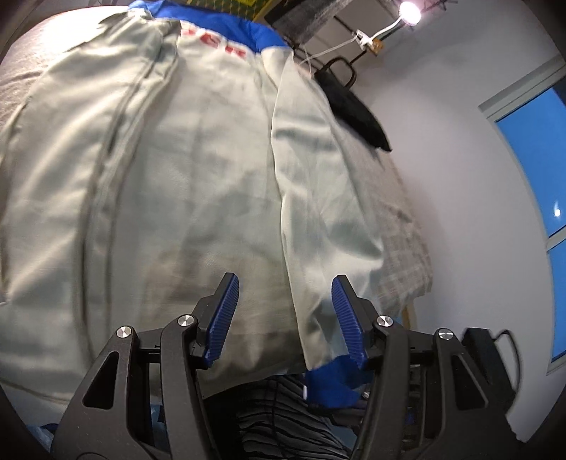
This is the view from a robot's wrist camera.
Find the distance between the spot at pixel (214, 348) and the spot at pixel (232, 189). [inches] 6.0 in
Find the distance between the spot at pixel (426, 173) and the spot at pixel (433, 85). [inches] 25.1 in
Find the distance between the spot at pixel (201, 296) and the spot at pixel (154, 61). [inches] 10.8 in
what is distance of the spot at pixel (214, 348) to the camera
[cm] 7.7 cm
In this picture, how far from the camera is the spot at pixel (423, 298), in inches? 39.3 in
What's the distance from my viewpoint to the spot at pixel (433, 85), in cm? 94.5 cm
